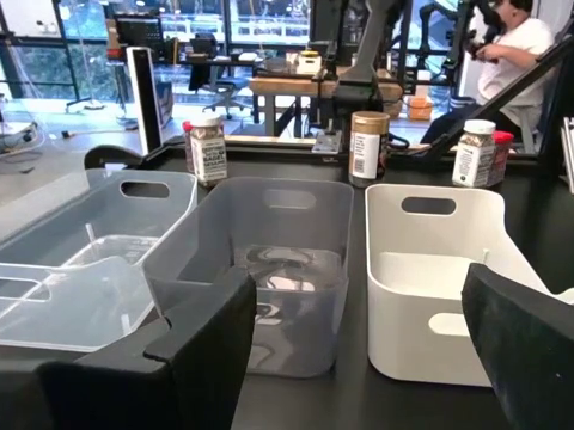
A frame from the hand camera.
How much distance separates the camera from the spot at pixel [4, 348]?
The camera's distance to the spot at pixel [4, 348] comes out to 0.35 metres.
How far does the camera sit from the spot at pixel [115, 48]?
Measured from the camera, the spot at pixel [115, 48] is 2.77 metres away.
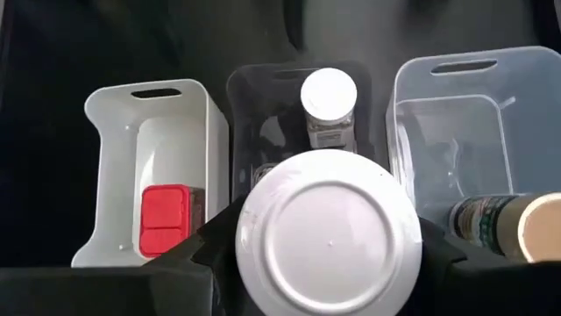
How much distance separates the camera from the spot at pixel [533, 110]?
The camera's distance to the spot at pixel [533, 110] comes out to 0.29 metres.
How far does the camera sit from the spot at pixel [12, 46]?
Measured from the camera, the spot at pixel [12, 46] is 0.43 metres away.
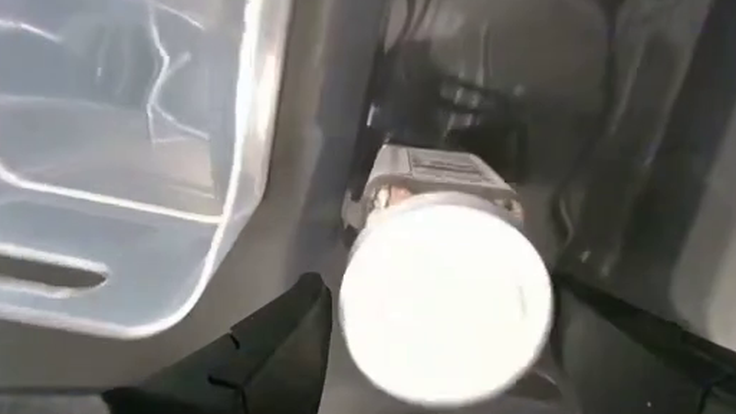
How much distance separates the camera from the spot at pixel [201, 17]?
The camera's distance to the spot at pixel [201, 17] comes out to 0.19 metres.
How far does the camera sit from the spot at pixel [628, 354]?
Measured from the camera, the spot at pixel [628, 354] is 0.07 metres away.
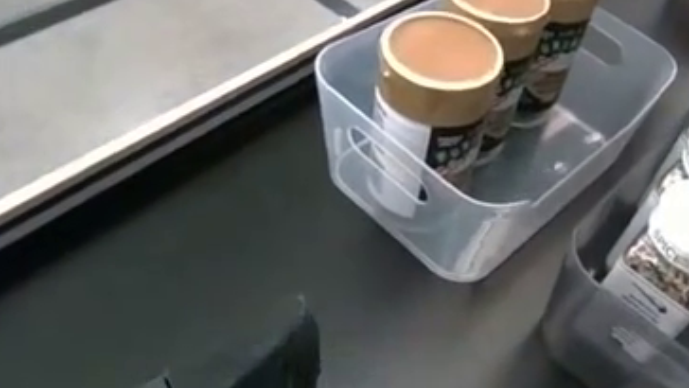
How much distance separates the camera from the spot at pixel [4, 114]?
The camera's distance to the spot at pixel [4, 114] comes out to 1.52 metres.
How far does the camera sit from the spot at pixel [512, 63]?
Measured from the camera, the spot at pixel [512, 63] is 0.33 metres away.
